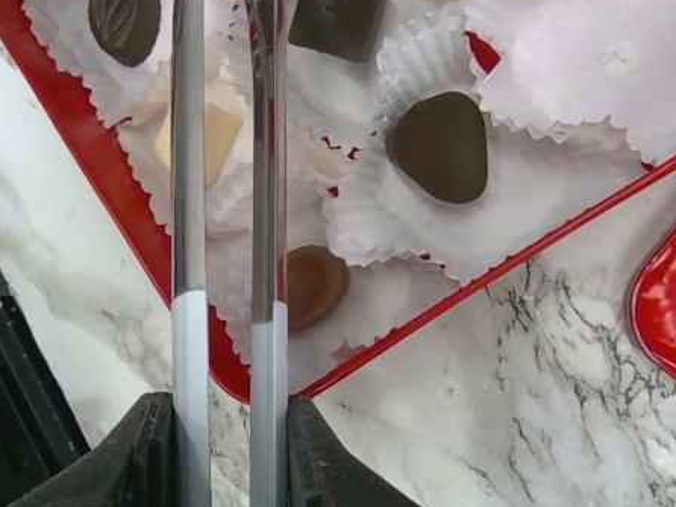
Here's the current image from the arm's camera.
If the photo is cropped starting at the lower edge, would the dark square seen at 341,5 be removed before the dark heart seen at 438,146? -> no
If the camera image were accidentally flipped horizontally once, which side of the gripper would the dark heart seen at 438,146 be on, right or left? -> left
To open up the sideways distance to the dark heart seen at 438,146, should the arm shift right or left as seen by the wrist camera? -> left
